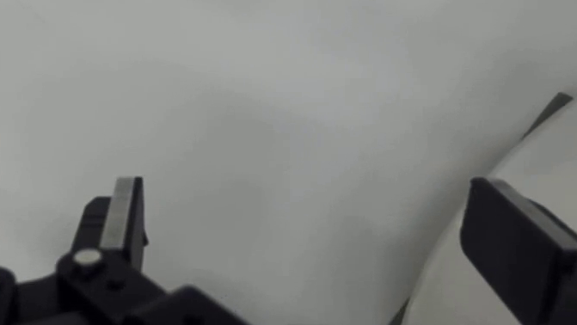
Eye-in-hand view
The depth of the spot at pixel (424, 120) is 0.207 meters.
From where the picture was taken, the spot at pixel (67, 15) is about 0.195 meters away.
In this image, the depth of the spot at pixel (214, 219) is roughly 0.218 meters.
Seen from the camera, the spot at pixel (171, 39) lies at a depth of 0.198 meters.
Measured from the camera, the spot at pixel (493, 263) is 0.158 meters away.
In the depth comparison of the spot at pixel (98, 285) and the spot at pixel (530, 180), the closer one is the spot at pixel (98, 285).
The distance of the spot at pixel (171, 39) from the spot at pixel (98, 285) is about 0.114 meters.
